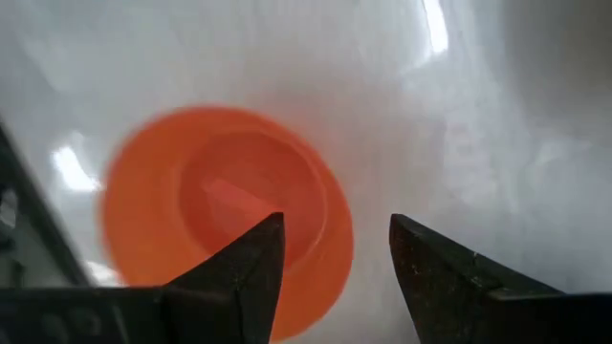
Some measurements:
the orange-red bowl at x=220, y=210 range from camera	19 centimeters
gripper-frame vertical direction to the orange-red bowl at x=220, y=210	down
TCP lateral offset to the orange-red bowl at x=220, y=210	7 centimeters to the left
